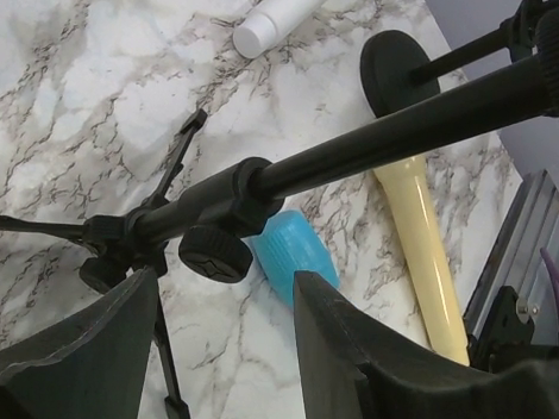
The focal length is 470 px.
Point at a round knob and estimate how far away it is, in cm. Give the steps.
Position in the image: (214, 254)
Endpoints: (182, 238), (247, 270)
Size in the image = sqrt((247 - 182)**2 + (270 - 238)**2) = 72 px
True size ~ 2.1 cm
Depth = focal length * true size / size in the image = 470 * 2.1 / 72 = 13.7 cm
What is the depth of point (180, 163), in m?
0.30
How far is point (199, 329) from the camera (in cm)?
29.6
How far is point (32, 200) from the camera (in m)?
0.25
